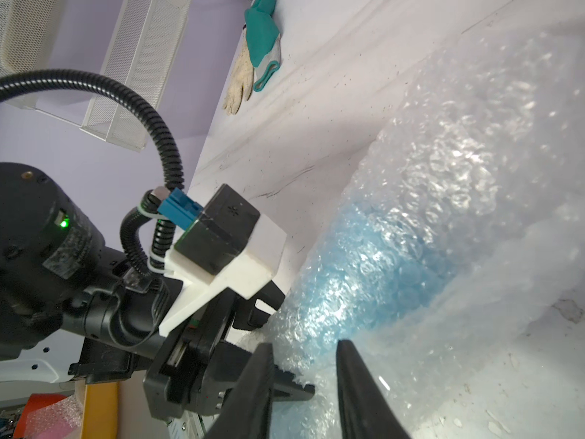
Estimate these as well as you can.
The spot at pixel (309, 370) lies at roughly 15.3 cm from the camera.
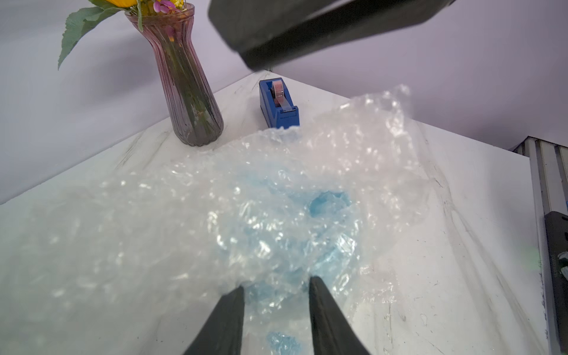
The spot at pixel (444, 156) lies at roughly 40.1 cm from the camera.
